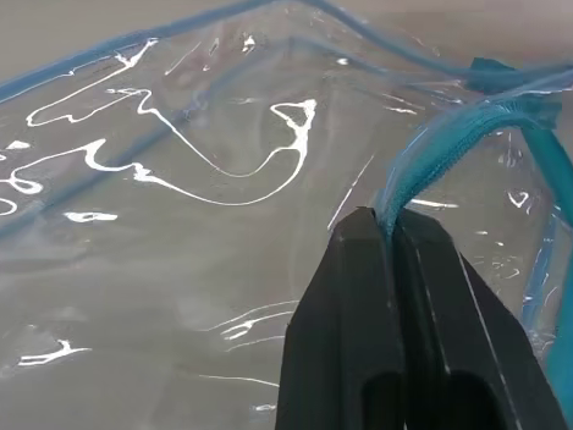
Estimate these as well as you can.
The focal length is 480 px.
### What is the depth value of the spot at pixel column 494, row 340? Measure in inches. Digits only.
2.4

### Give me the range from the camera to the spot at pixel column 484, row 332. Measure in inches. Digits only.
2.4

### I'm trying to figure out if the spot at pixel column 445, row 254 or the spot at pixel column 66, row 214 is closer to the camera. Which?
spot at pixel column 445, row 254

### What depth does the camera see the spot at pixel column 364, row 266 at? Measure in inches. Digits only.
2.7

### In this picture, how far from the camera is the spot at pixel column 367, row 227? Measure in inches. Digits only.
3.1

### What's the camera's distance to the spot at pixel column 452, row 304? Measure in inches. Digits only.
2.5

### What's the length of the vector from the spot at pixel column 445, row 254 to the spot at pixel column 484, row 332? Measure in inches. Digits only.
0.6

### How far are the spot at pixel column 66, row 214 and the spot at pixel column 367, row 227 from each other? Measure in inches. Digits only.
5.9

